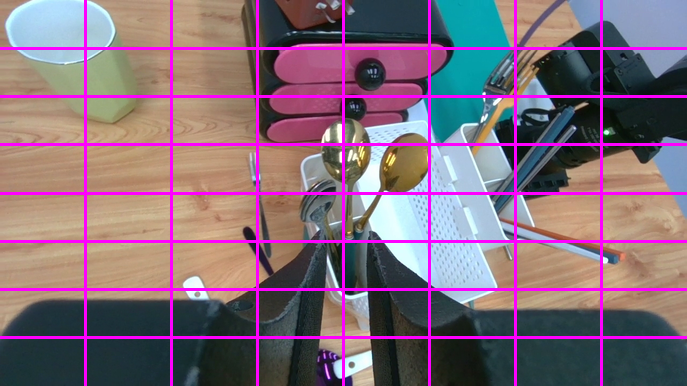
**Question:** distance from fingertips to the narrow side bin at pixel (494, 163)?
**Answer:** 0.281 m

